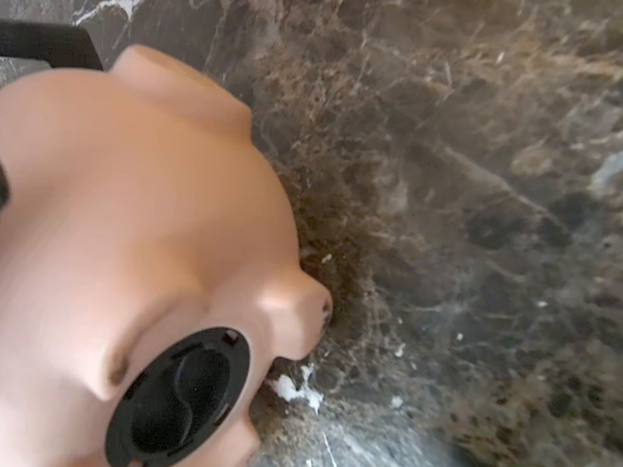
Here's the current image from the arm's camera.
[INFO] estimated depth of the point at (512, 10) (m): 0.130
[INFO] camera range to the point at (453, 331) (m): 0.124
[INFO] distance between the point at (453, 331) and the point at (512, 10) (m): 0.079
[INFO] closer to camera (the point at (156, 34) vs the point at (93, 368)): point at (93, 368)
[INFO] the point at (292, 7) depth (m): 0.178
